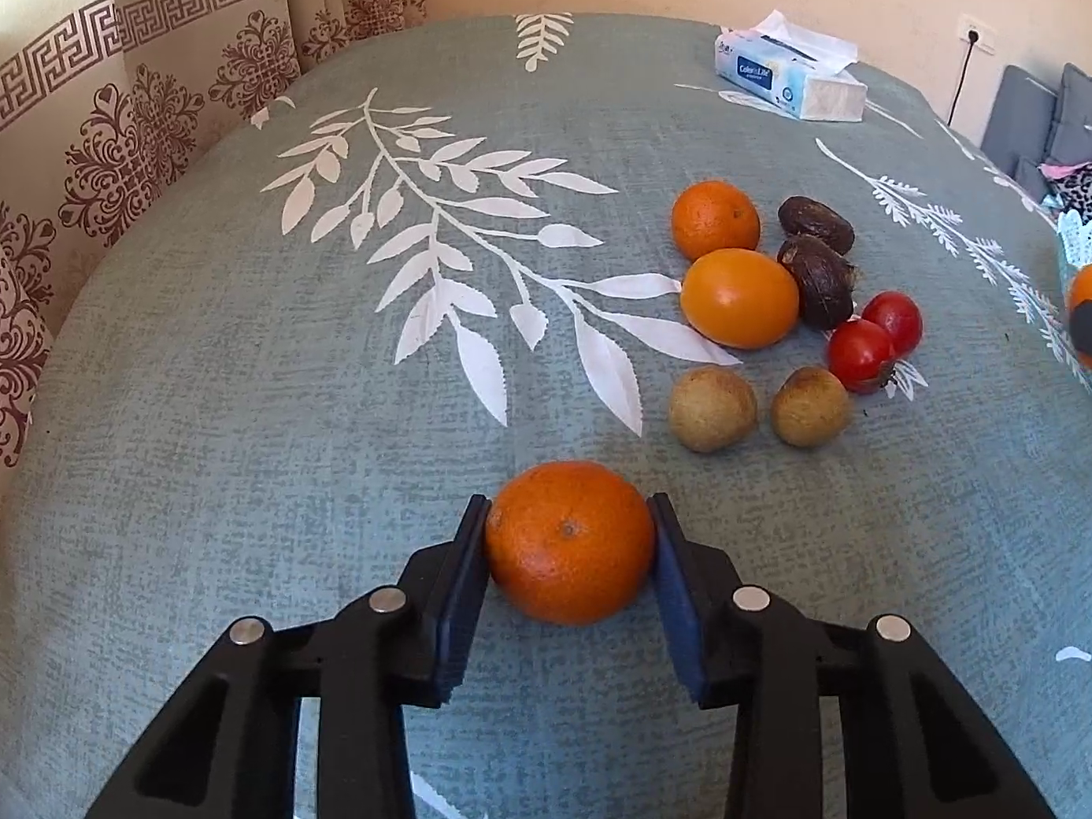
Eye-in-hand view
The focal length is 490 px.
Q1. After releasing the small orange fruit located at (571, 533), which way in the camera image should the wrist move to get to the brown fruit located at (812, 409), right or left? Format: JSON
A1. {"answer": "right"}

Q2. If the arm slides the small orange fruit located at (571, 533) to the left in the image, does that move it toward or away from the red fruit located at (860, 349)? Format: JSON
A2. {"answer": "away from"}

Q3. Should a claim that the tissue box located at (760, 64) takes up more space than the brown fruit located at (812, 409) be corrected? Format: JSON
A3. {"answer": "no"}

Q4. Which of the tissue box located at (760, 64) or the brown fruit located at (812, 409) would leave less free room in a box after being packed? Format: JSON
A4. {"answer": "the tissue box"}

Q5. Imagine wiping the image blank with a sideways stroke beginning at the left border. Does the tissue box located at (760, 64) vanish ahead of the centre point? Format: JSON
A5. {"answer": "no"}

